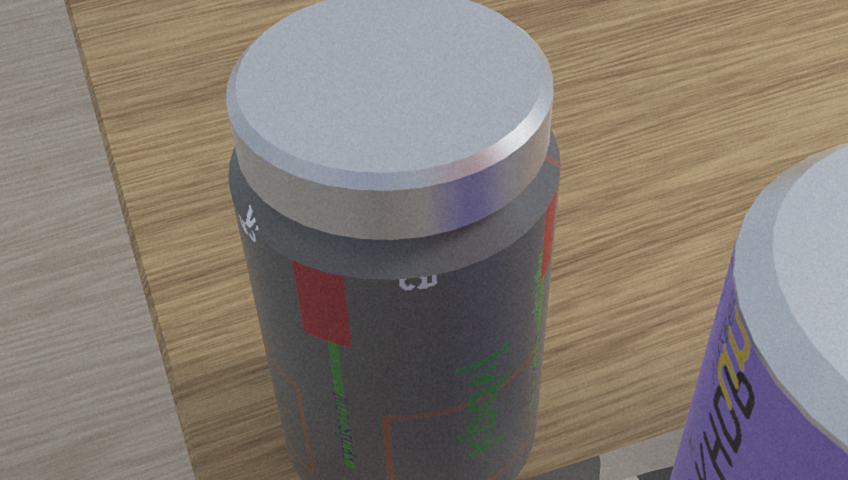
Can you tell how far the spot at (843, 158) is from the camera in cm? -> 13.9cm.
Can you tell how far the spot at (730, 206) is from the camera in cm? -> 31.0cm.
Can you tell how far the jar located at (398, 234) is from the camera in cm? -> 16.6cm.
